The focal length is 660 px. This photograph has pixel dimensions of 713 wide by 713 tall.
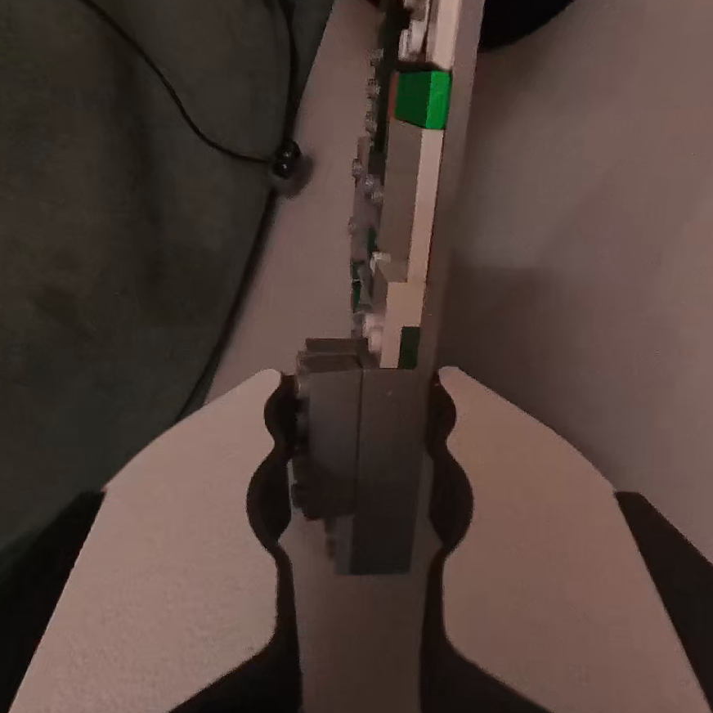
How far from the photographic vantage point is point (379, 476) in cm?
12.0

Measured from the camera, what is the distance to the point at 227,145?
0.887 ft

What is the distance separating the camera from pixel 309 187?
290 millimetres

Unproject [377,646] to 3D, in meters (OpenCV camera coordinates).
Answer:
(0.008, 0.101, 0.217)

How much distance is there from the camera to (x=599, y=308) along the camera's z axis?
202 millimetres

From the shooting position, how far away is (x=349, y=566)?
0.123 m

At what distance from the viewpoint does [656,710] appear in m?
0.062

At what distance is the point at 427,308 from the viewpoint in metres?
0.114

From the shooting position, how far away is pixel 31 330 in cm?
22.6

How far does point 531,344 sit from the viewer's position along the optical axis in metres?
0.212
